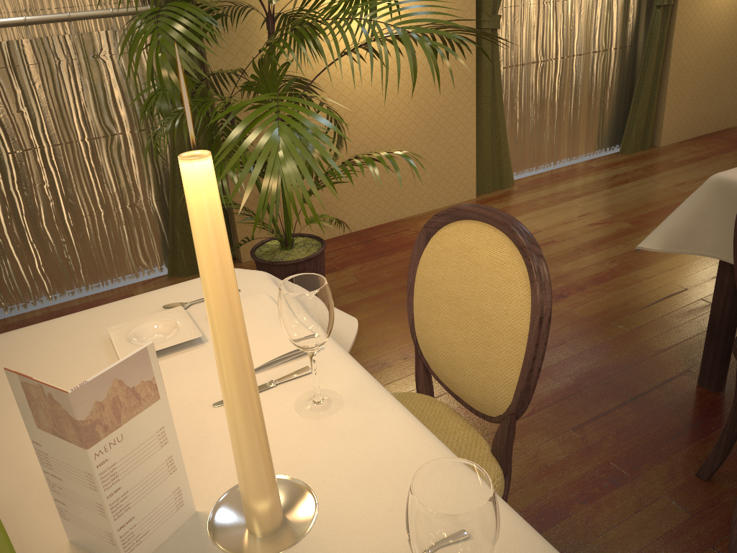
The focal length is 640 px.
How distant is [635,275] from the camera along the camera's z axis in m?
3.08

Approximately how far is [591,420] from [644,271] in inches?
48.9

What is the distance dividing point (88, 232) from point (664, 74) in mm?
4217

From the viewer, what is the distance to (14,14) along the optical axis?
9.35ft

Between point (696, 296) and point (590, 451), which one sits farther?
point (696, 296)

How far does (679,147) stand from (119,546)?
5.19 metres

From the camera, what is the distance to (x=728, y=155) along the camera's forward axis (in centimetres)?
472

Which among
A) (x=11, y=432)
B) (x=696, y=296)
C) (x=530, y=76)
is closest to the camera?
(x=11, y=432)

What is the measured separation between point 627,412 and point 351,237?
2016 mm

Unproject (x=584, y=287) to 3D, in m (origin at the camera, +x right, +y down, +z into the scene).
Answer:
(1.02, 0.05, 3.00)

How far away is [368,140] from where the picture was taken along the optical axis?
146 inches

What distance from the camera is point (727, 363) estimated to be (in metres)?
2.20

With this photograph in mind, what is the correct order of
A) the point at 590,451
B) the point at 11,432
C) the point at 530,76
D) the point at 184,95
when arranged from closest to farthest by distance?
1. the point at 184,95
2. the point at 11,432
3. the point at 590,451
4. the point at 530,76

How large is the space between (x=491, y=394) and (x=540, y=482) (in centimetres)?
73

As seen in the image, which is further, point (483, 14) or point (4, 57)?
point (483, 14)

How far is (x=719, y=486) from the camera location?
6.03 feet

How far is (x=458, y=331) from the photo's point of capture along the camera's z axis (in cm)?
138

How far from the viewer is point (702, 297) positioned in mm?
2834

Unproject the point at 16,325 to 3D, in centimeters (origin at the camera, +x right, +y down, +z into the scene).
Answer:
(-170, 24, 308)

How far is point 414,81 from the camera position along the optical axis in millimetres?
2369

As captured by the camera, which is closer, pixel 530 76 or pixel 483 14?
pixel 483 14

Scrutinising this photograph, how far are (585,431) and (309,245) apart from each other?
1.47 metres

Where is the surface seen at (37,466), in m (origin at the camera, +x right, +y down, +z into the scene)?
(-0.51, 0.29, 0.99)
